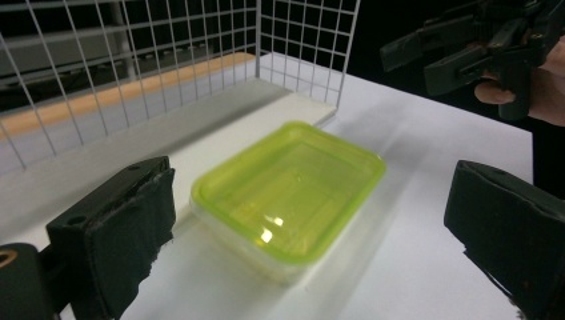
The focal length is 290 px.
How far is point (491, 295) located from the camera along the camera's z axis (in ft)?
0.722

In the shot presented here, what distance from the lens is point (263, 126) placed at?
366 mm

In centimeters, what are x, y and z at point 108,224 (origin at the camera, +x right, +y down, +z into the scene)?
(-3.7, 1.4, 6.1)

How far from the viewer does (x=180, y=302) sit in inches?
7.73

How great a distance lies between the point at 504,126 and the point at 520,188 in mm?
494

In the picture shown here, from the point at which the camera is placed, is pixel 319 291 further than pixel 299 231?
No

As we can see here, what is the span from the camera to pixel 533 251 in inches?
2.53

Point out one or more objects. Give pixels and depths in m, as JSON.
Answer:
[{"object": "container", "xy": [289, 191], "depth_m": 0.292}]

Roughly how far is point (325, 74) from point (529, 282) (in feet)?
1.797

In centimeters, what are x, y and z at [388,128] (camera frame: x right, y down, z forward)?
(15.4, -4.6, 41.9)

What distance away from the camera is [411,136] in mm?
406

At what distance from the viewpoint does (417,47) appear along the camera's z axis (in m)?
0.282

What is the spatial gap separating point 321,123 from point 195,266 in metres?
0.258

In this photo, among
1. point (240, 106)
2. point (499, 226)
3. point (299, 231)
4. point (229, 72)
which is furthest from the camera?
point (229, 72)

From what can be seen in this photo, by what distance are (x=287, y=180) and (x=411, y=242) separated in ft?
0.426

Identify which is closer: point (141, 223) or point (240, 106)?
point (141, 223)

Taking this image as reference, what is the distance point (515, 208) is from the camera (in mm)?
68

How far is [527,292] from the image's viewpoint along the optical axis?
66 mm
